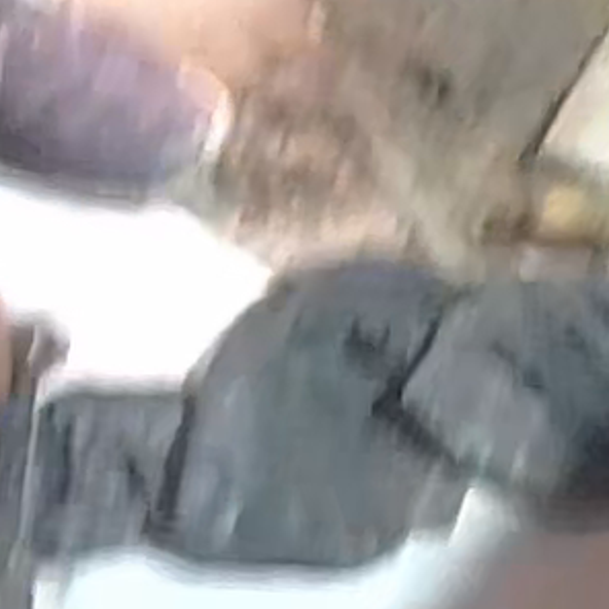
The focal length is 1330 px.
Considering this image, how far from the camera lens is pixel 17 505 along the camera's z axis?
1.942ft

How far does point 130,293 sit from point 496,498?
8.83 inches

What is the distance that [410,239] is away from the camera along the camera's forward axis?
0.760 m

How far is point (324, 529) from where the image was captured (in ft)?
2.084

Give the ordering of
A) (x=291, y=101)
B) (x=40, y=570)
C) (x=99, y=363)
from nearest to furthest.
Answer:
(x=40, y=570) → (x=99, y=363) → (x=291, y=101)

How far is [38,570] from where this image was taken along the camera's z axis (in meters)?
0.623

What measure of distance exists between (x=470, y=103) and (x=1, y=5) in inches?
11.11

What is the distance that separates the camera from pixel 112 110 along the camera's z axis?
0.730 m

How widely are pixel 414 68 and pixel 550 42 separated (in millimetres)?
90

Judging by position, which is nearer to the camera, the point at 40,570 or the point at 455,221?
the point at 40,570

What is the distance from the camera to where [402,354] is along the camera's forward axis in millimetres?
662

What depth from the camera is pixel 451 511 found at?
0.643m

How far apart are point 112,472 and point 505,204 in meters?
0.269

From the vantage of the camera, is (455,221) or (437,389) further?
(455,221)

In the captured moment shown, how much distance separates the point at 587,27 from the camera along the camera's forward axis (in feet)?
2.730

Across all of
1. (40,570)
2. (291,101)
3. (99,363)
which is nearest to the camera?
(40,570)

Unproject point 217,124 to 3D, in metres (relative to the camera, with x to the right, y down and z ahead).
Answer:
(-0.048, -0.099, 0.731)

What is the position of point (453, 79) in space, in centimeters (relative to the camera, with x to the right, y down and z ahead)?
(9.2, -13.9, 80.8)

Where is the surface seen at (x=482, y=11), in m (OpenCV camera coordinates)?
(0.112, -0.185, 0.822)

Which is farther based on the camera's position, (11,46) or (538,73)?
(538,73)

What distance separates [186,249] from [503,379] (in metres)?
0.199

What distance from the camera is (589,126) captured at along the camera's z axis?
0.768m

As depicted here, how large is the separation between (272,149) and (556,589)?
309 millimetres
